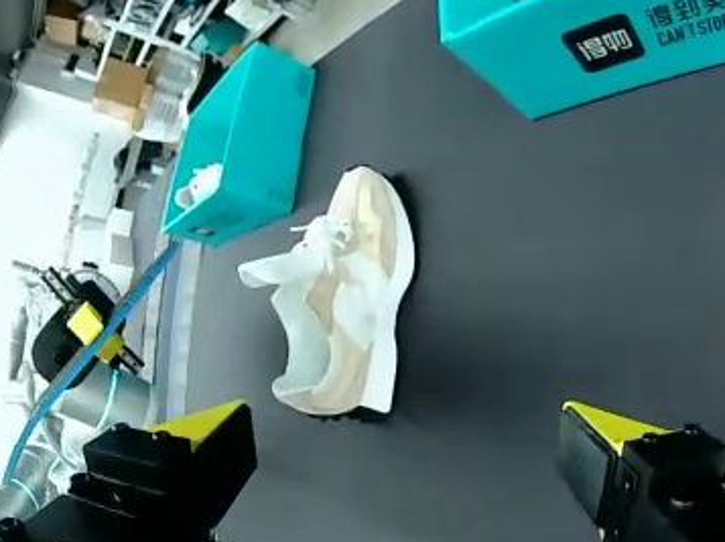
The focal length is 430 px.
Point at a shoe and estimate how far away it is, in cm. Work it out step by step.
Position in the image: (342, 281)
Opposite edges: (325, 214), (325, 415)
Size in the image = 415 - 214 = 201 px
Physical size ≈ 21.1 cm
Depth = focal length · physical size / size in the image = 430 · 21.1 / 201 = 45.1 cm
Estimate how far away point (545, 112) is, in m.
0.379
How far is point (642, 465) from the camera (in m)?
0.063
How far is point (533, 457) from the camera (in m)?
0.324
